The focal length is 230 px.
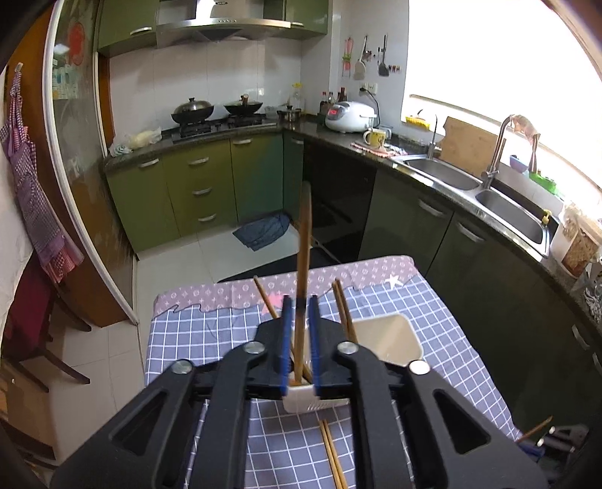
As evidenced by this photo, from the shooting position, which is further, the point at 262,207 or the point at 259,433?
the point at 262,207

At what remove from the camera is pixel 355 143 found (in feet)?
3.654

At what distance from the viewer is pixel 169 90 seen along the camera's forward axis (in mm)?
1311

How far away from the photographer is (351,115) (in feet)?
4.136

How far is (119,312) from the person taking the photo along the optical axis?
3.325ft

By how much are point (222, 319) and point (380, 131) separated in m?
1.140

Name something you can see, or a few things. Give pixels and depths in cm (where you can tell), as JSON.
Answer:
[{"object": "holder", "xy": [388, 342], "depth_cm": 23.9}, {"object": "chopstick", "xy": [303, 241]}]

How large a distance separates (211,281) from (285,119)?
1.354 m

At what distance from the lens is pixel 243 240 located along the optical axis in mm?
1731

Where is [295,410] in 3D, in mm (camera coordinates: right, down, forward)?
(-5, 220, 253)

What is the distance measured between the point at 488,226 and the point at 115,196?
1917 mm

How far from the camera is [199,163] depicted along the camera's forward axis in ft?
4.461

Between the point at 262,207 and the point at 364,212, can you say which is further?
the point at 262,207

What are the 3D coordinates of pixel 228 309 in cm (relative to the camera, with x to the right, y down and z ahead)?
(-13.2, 11.9, 41.1)

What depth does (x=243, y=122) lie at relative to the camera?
1.517 meters

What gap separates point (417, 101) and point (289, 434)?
5.443ft

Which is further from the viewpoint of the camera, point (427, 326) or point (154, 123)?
point (154, 123)

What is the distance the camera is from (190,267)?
148.6cm
